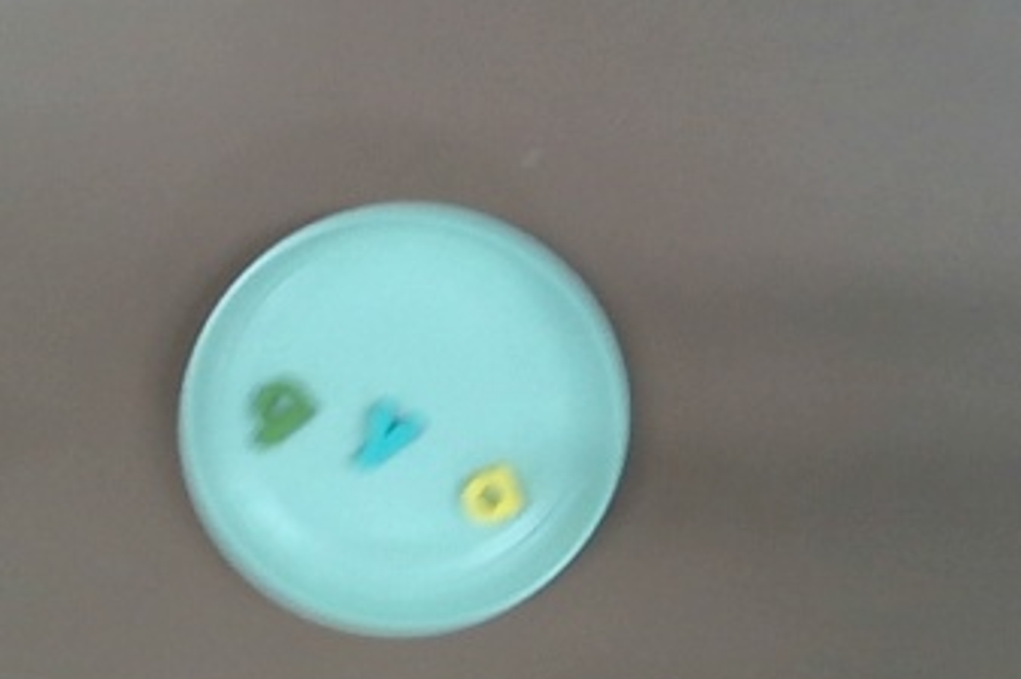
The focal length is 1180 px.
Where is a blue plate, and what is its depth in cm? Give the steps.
Pixel: (404, 404)
Edges: (208, 321), (601, 518)
Size in the image = √((601 - 208)² + (518 - 321)²) = 440 px
Actual size ≈ 19.8 cm
Depth = focal length · actual size / size in the image = 1180 · 19.8 / 440 = 53.1 cm
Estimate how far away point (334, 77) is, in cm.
51.8
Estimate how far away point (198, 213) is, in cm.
53.2
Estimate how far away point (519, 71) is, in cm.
51.6
